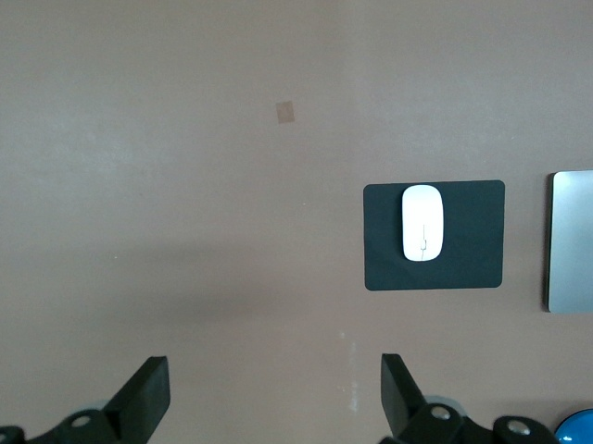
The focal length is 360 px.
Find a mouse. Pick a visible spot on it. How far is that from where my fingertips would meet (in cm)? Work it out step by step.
Where the fingertips would meet: at (276, 361), depth ≈ 16.4 cm
Mouse: at (422, 223), depth ≈ 52.7 cm
Ahead = object depth - fingertip depth = 52.7 - 16.4 = 36.3 cm
Right of the fingertips ≈ 19.2 cm
Down from the fingertips ≈ -6.6 cm
Distance = √(ahead² + right² + down²) = √(36.3² + 19.2² + (-6.6)²) = 41.6 cm
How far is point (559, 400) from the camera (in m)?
0.567
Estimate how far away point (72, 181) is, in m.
0.553
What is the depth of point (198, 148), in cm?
53.7
